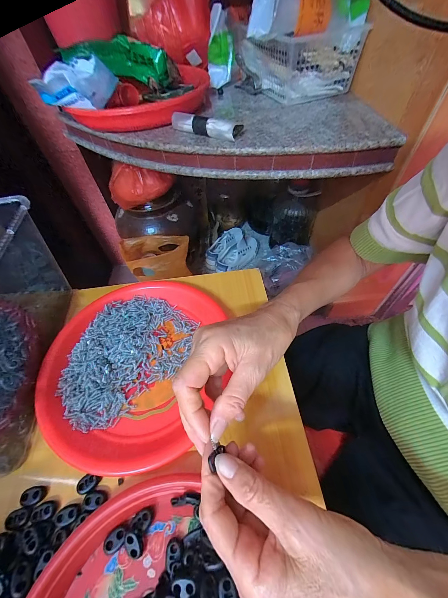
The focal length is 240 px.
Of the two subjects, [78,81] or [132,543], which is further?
[78,81]

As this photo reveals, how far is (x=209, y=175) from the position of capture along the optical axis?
0.53m

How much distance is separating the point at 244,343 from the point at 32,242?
34.0 centimetres

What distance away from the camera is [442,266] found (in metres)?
0.24

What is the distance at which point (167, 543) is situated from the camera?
0.21 meters

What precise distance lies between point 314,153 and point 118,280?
0.97 metres

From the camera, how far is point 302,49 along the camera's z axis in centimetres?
50.4

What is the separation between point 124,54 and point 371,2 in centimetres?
53.5

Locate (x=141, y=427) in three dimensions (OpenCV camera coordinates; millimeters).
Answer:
(-91, 142, 270)

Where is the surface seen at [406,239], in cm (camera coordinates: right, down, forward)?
(20.4, -6.7, 27.4)

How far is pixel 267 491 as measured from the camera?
0.16m

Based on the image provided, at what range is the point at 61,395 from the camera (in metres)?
0.28

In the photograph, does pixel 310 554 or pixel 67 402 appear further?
pixel 67 402

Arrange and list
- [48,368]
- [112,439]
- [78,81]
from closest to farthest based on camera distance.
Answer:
[112,439], [48,368], [78,81]

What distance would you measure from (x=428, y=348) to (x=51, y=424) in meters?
0.40

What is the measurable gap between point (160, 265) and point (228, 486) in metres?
0.66

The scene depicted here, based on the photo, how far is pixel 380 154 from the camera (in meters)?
0.47

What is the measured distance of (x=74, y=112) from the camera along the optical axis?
513 millimetres

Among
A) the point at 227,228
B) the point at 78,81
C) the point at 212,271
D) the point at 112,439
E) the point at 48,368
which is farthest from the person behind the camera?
the point at 227,228

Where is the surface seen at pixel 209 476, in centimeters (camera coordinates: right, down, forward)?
(-1.0, 12.5, 17.3)

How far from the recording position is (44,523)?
0.23 m

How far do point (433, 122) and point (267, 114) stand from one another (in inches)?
12.81
